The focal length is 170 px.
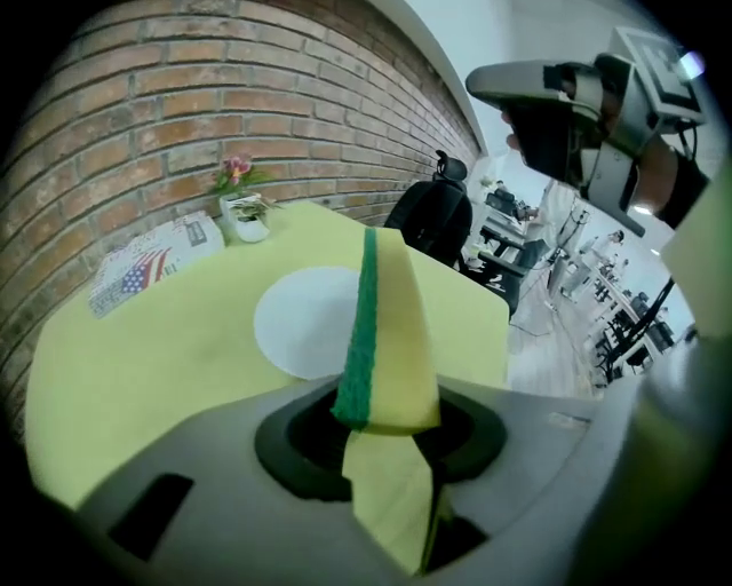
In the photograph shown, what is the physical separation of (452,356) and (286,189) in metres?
0.546

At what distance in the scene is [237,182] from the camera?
224mm

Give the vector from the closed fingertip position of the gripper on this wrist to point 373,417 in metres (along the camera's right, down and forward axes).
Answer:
(-0.007, 0.001, -0.045)

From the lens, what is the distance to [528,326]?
1.357 m

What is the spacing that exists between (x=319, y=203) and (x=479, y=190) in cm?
183.5

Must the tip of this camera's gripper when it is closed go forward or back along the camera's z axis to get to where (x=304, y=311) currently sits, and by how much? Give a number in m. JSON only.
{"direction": "forward", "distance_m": 0.069}

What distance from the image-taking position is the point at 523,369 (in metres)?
0.988

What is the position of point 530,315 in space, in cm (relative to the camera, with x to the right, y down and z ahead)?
(176.6, 27.1, 150.1)

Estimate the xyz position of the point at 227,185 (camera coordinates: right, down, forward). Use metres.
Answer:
(-0.247, -0.181, 0.220)

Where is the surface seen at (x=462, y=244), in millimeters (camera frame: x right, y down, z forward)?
(325, -164, 557)

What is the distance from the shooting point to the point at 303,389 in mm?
81

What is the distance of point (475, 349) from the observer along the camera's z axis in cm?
18.4

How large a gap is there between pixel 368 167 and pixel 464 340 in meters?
0.708

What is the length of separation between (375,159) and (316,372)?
0.778 meters

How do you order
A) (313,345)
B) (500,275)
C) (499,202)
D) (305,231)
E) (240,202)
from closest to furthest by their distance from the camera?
(313,345) < (240,202) < (305,231) < (500,275) < (499,202)

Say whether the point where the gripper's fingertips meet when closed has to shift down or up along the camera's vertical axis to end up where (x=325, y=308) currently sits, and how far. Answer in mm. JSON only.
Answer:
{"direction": "up", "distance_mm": 34}

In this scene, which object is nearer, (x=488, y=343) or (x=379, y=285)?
(x=379, y=285)

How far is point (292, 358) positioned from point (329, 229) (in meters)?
0.284

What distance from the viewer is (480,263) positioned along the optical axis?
1071mm

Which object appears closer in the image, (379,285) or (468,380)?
(379,285)

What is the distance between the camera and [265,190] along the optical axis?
37.6 cm

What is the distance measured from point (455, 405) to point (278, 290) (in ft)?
0.633

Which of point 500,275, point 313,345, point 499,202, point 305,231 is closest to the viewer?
point 313,345

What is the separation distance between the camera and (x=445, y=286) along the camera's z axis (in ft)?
0.868

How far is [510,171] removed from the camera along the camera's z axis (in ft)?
7.448

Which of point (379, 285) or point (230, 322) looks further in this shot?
point (230, 322)

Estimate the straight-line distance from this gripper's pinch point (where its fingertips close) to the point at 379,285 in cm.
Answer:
5.7
